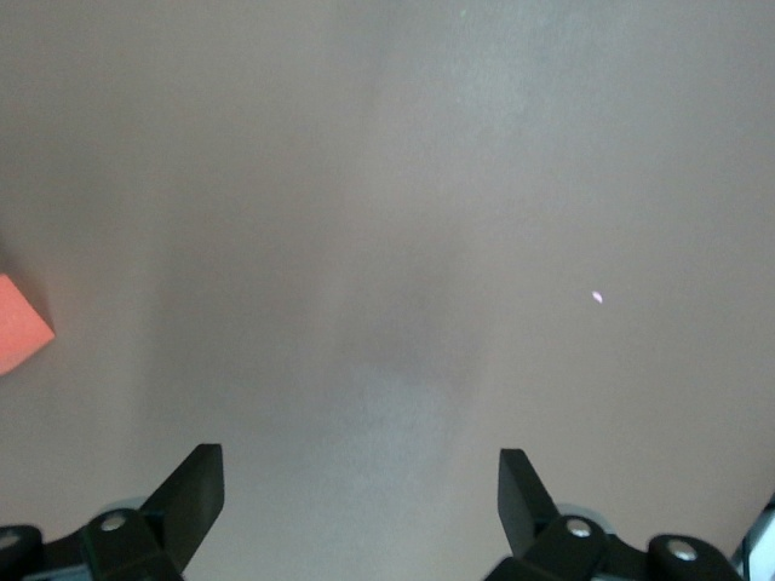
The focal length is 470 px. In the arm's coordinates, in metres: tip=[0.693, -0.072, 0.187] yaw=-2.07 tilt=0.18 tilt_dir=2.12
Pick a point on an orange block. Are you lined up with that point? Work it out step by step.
Orange block: at (26, 332)
Going straight down, the gripper lands at: (400, 316)
Gap right in the image ≈ -0.293 m
Gap up in the image ≈ -0.010 m
Image right, in the arm's axes = (cos(yaw), sin(yaw)) = (cos(-2.07), sin(-2.07)) = (-0.479, -0.878)
Image up, in the arm's axes = (-sin(yaw), cos(yaw)) = (0.878, -0.479)
Move = gap right × image right + gap up × image up = -0.293 × (-0.479, -0.878) + (-0.010) × (0.878, -0.479) = (0.132, 0.262) m
Target = tip + move = (0.693, -0.072) + (0.132, 0.262) = (0.825, 0.190) m
Distance to move = √(0.132² + 0.262²) = 0.293 m
Lined up (within 0.02 m)? 0.293 ≥ 0.02, so no
